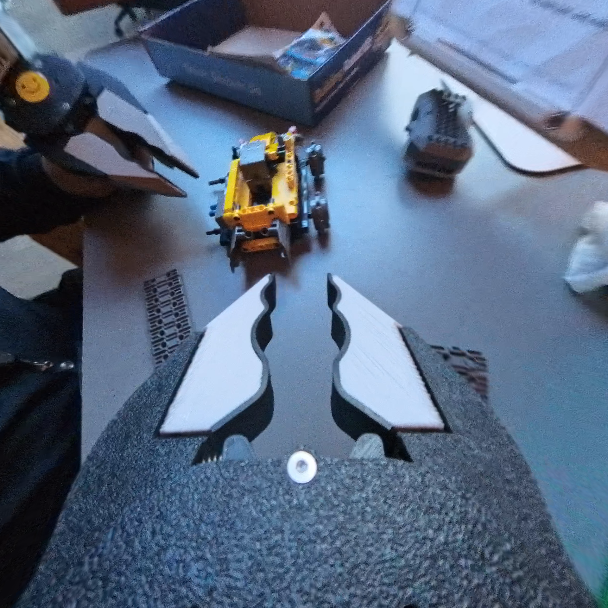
camera proximity the spot at (277, 416) vs the spot at (316, 73) ... the spot at (277, 416)
camera depth of the spot at (589, 196) ... 249 mm
the spot at (426, 225) observed depth ... 257 mm
depth at the spot at (136, 361) ... 231 mm
measured depth of the spot at (139, 352) ... 234 mm
distance camera to the spot at (490, 155) ... 287 mm
line length the spot at (490, 155) to the spot at (316, 73) ... 221 mm
